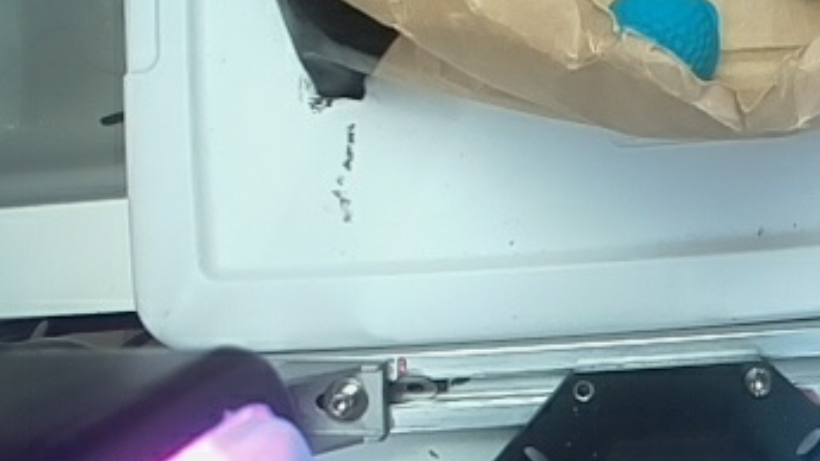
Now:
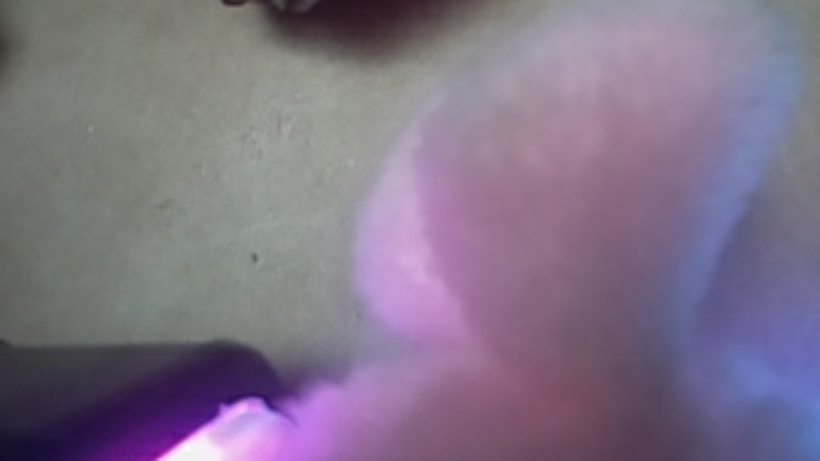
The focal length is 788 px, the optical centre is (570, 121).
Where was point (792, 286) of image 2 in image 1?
out of view
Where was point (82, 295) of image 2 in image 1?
out of view
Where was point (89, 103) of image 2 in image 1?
out of view
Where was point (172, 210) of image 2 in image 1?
out of view
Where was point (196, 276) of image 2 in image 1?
out of view
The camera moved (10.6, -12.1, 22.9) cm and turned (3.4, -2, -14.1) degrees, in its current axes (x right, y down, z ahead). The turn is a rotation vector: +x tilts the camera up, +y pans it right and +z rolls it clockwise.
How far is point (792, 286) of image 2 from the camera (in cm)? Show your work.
In image 1: out of view, so can't triangulate
Depth ≈ 6.9 cm
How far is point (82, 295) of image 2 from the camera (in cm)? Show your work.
In image 1: out of view, so can't triangulate
Depth ≈ 7.1 cm
